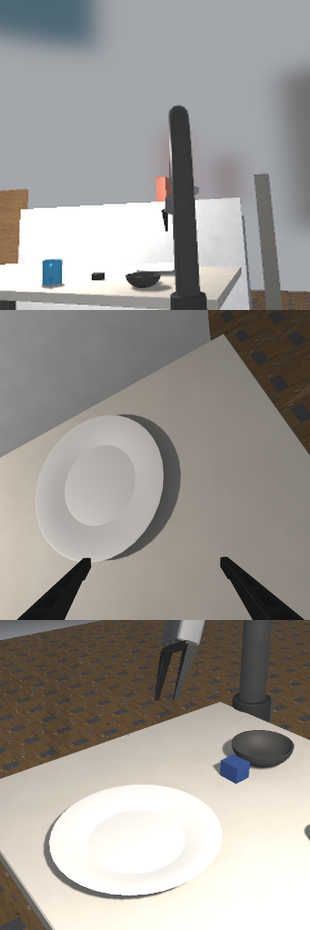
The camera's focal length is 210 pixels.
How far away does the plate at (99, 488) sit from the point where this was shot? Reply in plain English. Relative to the camera, the plate at (99, 488) sits at a depth of 13.9 inches.
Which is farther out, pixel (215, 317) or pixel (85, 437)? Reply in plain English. Depth comparison of pixel (215, 317) and pixel (85, 437): the farther is pixel (215, 317).
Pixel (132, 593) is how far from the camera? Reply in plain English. The distance from the camera to pixel (132, 593) is 11.3 inches.
